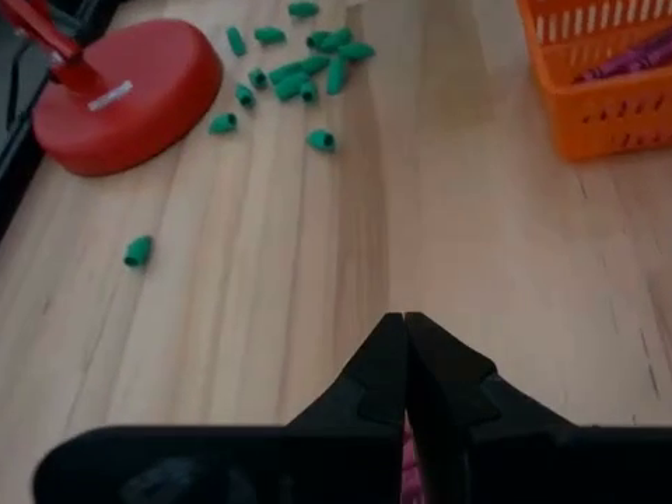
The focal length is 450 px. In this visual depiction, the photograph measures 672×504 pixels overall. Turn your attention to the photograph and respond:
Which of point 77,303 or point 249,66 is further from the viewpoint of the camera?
point 249,66

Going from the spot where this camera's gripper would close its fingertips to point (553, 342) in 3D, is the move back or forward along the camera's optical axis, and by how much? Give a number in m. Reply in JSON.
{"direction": "forward", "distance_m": 0.071}

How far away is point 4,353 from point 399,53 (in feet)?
1.001

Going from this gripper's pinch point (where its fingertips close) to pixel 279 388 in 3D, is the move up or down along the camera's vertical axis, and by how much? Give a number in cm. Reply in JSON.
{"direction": "down", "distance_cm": 4.2}

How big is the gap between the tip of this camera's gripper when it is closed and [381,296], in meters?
0.108

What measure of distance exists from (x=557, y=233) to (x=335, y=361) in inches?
4.68

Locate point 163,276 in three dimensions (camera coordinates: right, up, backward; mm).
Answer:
(-98, -14, -268)

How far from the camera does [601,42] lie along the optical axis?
0.249 meters

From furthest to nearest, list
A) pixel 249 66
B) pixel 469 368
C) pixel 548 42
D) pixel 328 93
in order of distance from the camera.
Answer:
pixel 249 66 > pixel 328 93 > pixel 548 42 > pixel 469 368

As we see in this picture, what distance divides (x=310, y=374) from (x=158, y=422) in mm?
77

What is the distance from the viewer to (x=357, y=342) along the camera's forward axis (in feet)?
0.682

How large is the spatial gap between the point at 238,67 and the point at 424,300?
0.819 ft

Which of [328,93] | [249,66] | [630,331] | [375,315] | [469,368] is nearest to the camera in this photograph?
[469,368]

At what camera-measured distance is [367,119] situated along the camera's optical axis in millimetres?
281

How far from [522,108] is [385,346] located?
215mm

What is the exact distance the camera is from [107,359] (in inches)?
9.82

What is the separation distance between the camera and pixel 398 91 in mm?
286

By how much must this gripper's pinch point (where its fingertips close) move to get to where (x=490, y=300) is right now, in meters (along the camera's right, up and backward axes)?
(0.050, -0.001, -0.089)

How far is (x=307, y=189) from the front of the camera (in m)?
0.267

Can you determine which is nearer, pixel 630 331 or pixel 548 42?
pixel 630 331

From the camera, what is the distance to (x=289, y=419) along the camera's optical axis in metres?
0.200

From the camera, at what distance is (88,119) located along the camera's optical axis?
13.08 inches

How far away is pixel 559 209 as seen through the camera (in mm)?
209

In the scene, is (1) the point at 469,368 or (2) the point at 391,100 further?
(2) the point at 391,100

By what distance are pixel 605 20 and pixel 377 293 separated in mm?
204

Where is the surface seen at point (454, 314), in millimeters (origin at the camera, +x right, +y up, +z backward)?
(53, -28, -200)

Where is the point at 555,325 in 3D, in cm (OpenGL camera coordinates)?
(9.2, -3.1, -18.3)
